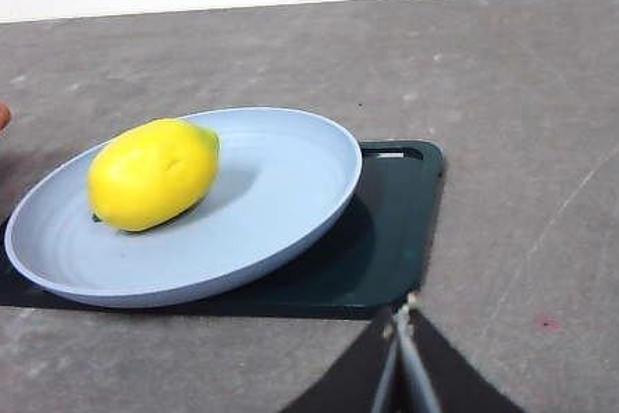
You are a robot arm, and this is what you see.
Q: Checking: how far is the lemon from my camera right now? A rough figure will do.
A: 342 mm.
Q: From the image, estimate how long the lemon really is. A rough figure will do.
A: 77 mm.
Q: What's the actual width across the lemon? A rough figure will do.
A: 55 mm.
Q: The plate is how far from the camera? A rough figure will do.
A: 412 mm.
